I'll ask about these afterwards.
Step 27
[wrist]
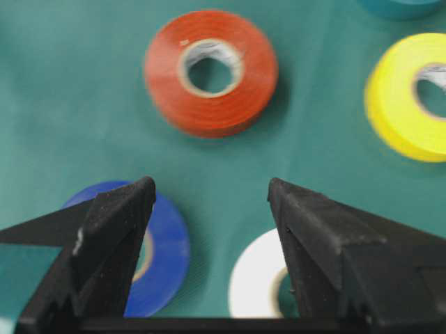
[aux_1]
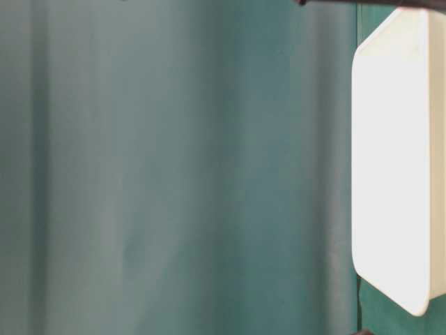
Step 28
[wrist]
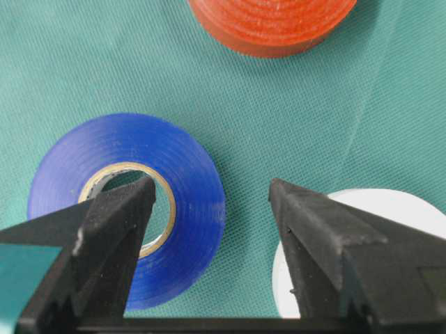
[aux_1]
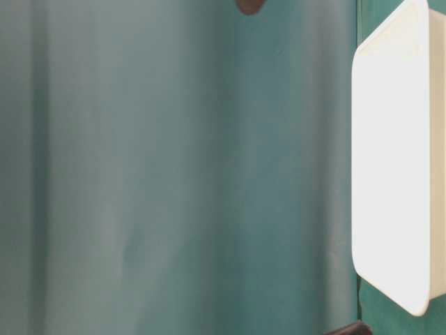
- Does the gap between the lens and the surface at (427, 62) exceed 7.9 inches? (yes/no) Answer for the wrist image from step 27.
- yes
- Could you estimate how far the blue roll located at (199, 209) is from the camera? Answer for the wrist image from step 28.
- 6.7 inches or so.
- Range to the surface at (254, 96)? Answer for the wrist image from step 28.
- Close to 7.5 inches.
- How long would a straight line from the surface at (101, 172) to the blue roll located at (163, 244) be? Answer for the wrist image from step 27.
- Approximately 2.3 inches.
